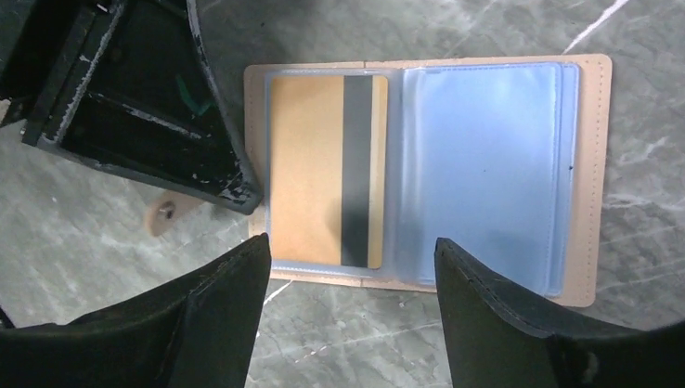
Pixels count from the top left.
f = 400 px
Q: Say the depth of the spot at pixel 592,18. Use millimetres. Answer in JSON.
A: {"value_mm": 158}
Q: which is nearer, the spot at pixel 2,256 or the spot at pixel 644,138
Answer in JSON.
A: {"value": "spot at pixel 644,138"}
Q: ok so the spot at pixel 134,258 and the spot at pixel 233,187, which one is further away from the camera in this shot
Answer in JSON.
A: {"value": "spot at pixel 134,258"}
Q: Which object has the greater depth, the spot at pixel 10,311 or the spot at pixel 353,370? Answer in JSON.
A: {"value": "spot at pixel 10,311"}
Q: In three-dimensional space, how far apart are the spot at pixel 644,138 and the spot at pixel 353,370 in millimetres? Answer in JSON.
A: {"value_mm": 169}
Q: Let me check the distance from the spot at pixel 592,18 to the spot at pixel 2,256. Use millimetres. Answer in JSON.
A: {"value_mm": 346}
